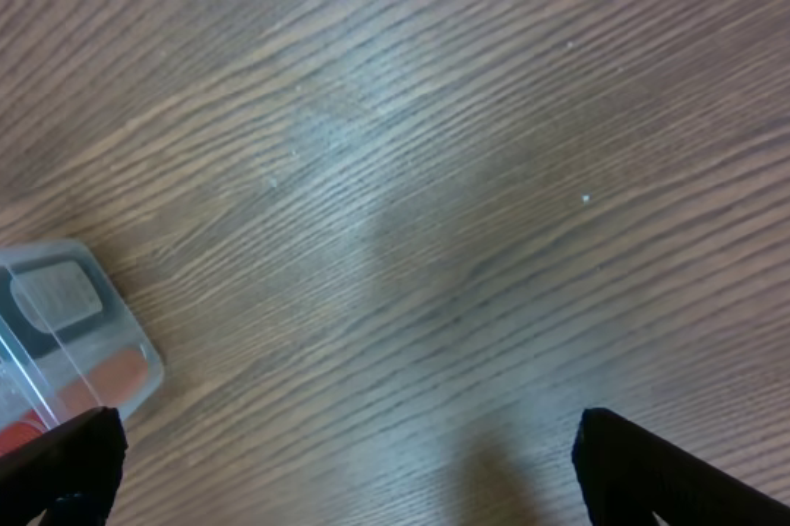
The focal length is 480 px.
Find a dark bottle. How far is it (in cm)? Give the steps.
Position in the image: (51, 297)
Edges: (32, 260), (73, 340)
Span in the image = √((73 - 32)² + (340 - 260)²) = 90 px
Real span ≈ 4.9 cm
Depth = focal length · real span / span in the image = 480 · 4.9 / 90 = 26.1 cm
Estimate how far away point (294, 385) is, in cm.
29.9
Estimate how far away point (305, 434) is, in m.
0.30
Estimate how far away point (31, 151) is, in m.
0.29
